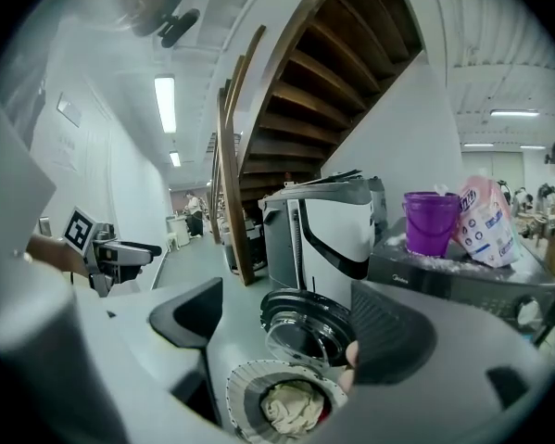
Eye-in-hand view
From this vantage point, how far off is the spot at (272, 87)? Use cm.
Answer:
about 70.9 cm
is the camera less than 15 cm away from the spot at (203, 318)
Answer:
yes
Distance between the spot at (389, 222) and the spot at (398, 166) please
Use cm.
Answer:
about 66.3 cm
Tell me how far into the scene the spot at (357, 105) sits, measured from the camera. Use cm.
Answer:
about 106.2 cm
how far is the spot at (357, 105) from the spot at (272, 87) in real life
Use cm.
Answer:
about 100.1 cm
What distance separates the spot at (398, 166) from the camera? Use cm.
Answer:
about 112.8 cm
